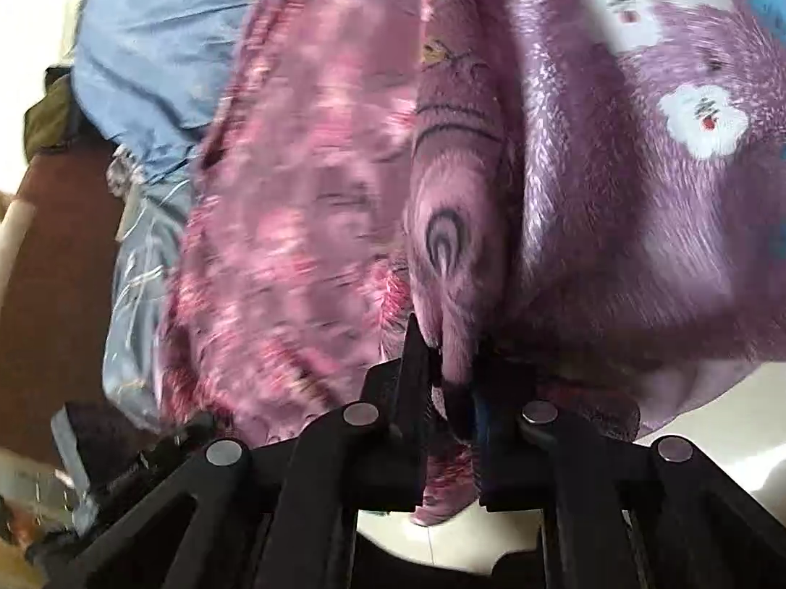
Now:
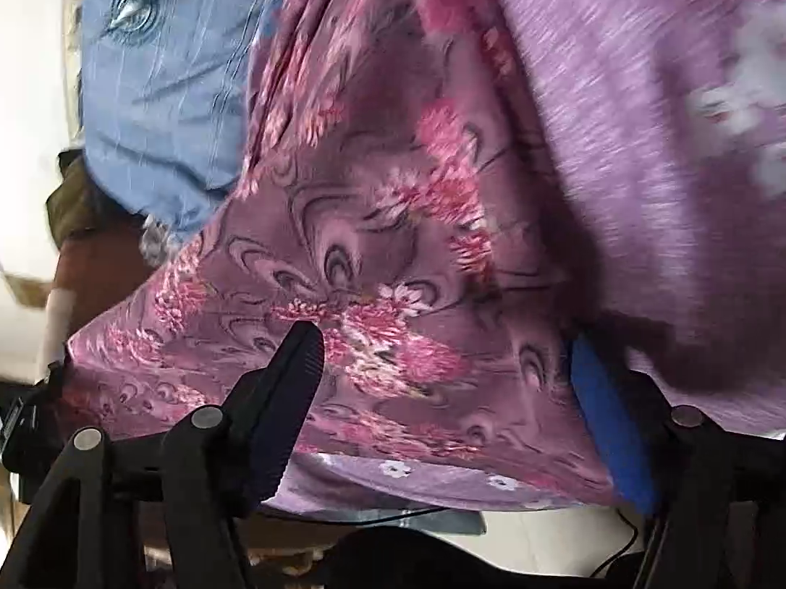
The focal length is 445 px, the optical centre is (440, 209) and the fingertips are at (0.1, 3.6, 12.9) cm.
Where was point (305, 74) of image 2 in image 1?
[296, 28]
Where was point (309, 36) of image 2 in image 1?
out of view
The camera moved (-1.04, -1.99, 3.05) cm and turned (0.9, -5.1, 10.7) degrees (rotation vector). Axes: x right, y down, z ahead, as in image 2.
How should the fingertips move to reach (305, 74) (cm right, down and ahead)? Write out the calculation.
Same point in image 1: (296, 28)
Lens distortion: too large to triangulate
Depth by eye ≈ 25.9 cm
Right of the camera ≈ -8.4 cm
Down from the camera ≈ -8.4 cm
From the fingertips = (right, down, depth) - fingertips = (-8.4, -8.4, 25.9) - (0.1, 3.6, 12.9) = (-8.5, -12.0, 13.0) cm
Between the fingers? no
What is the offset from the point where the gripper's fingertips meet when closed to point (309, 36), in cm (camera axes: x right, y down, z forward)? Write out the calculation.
Same point in image 1: out of view, so can't triangulate
Depth by eye ≈ 27.1 cm
Right of the camera ≈ -8.7 cm
Down from the camera ≈ -11.5 cm
From the fingertips = (right, down, depth) - fingertips = (-8.7, -11.5, 27.1) - (0.1, 3.6, 12.9) = (-8.8, -15.1, 14.2) cm
Between the fingers? no
